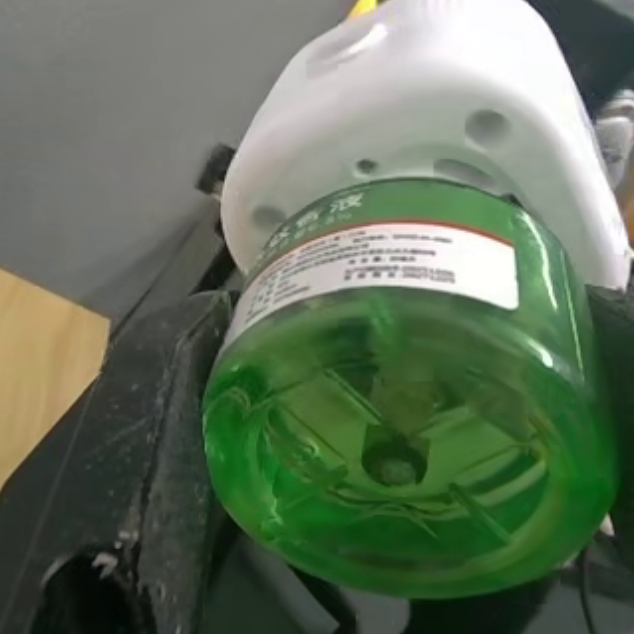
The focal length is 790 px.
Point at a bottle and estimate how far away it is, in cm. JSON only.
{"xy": [402, 408], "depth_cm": 8.0}
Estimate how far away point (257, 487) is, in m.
0.09
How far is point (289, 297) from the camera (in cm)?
7.9
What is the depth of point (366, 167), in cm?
10.8
